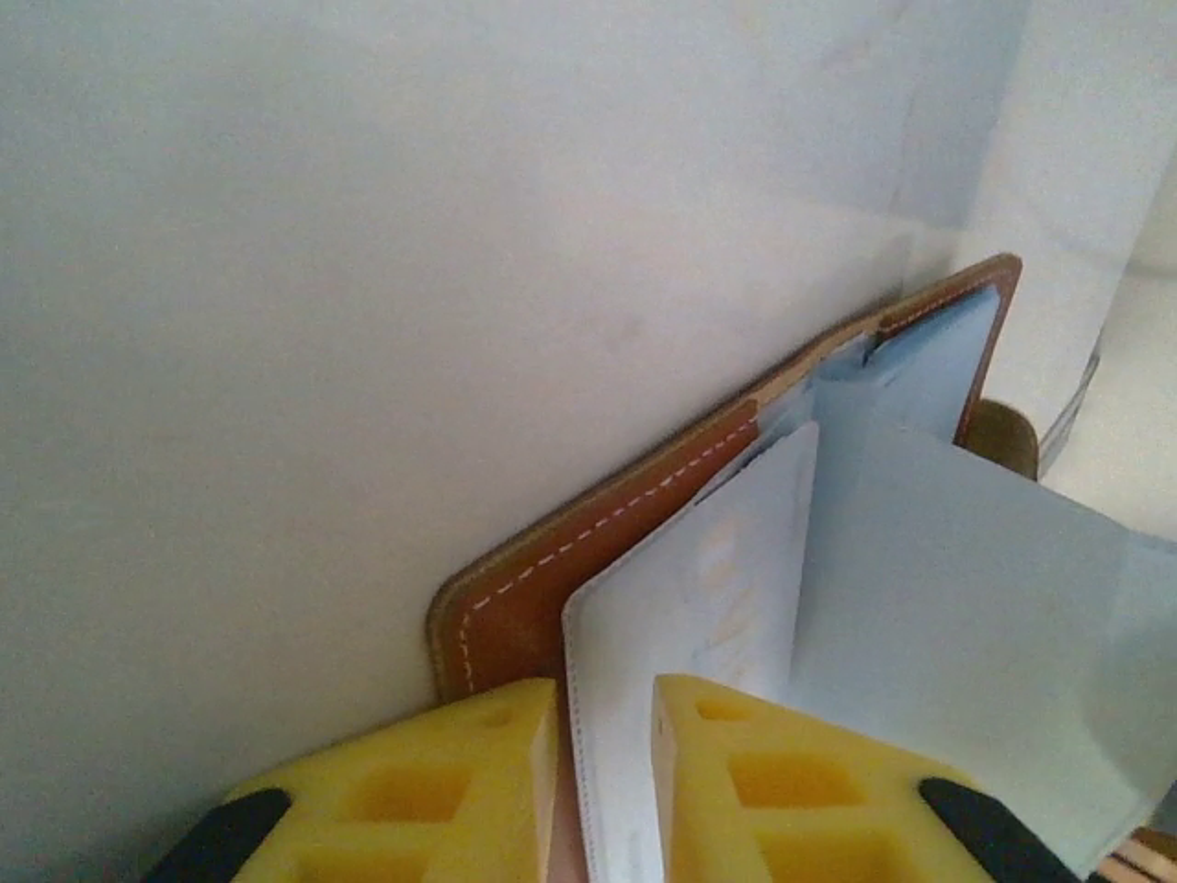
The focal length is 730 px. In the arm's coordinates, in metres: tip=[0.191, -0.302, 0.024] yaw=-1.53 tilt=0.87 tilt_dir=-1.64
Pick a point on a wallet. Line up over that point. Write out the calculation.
Wallet: at (607, 534)
Going straight down, the gripper lands at: (599, 708)
Error right in the picture ≈ 0.006 m
Error up in the picture ≈ 0.024 m
Picture right, in the arm's axes = (cos(yaw), sin(yaw)) = (cos(-1.53), sin(-1.53)) = (0.041, -0.999)
Picture up, in the arm's axes = (-sin(yaw), cos(yaw)) = (0.999, 0.041)
Move = error right * picture right + error up * picture up = 0.006 * (0.041, -0.999) + 0.024 * (0.999, 0.041) = (0.024, -0.005) m
Target = tip + move = (0.191, -0.302) + (0.024, -0.005) = (0.215, -0.307) m
Distance to move = sqrt(0.024^2 + (-0.005)^2) = 0.025 m
Lined up before moving (within 0.02 m)? 0.025 >= 0.02, so no
